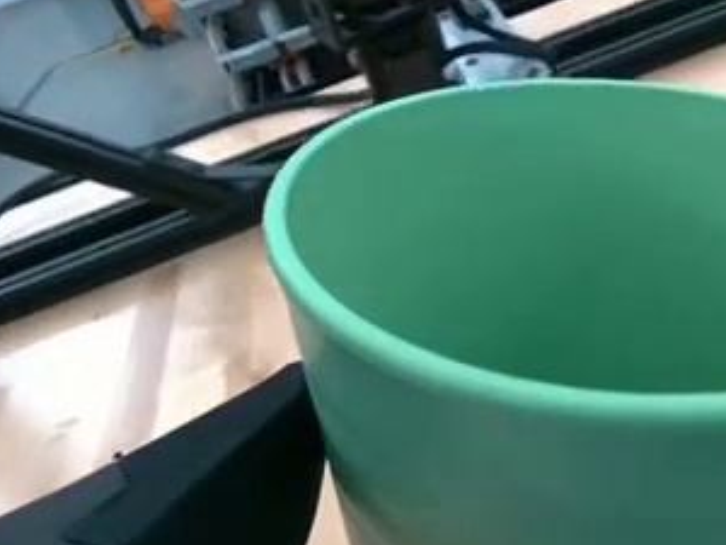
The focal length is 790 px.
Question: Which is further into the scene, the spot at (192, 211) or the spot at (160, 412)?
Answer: It's the spot at (192, 211).

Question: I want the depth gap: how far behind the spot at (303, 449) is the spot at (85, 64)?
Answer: I'd say 429.3 centimeters.

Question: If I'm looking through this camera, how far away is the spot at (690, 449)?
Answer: Estimated at 6.1 centimeters.

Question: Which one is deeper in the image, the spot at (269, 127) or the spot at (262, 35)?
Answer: The spot at (262, 35), I'd say.

